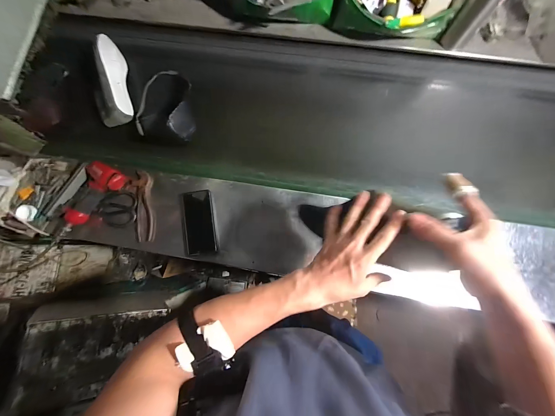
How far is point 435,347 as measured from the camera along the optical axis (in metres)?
1.172

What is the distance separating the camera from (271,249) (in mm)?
629

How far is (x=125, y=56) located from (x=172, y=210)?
1.894 ft

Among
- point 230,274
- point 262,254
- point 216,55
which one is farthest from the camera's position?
point 230,274

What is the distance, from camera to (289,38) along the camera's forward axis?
2.563ft

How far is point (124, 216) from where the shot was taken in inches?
26.23

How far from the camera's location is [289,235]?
628 mm

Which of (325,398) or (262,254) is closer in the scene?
(325,398)

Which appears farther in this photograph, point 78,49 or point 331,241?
point 78,49

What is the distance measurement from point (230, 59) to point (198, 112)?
9.27 inches

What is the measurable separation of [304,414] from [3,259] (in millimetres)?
1297

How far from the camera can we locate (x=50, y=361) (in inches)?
26.53

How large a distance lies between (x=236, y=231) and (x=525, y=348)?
0.546 meters

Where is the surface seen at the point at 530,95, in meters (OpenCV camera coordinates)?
(0.726, -0.324, 0.683)

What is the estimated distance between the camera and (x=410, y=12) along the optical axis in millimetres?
664

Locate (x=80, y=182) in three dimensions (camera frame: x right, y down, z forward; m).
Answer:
(-0.587, -0.076, 0.709)

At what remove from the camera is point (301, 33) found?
745 millimetres

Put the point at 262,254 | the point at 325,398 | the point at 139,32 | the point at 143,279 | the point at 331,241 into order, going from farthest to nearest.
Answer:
1. the point at 143,279
2. the point at 139,32
3. the point at 262,254
4. the point at 331,241
5. the point at 325,398

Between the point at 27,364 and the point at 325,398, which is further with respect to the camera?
the point at 27,364

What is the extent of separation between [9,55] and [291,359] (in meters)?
0.538

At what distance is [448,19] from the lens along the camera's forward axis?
661 millimetres

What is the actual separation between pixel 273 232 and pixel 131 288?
0.983 metres

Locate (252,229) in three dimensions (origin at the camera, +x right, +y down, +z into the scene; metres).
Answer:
(-0.067, 0.058, 0.640)
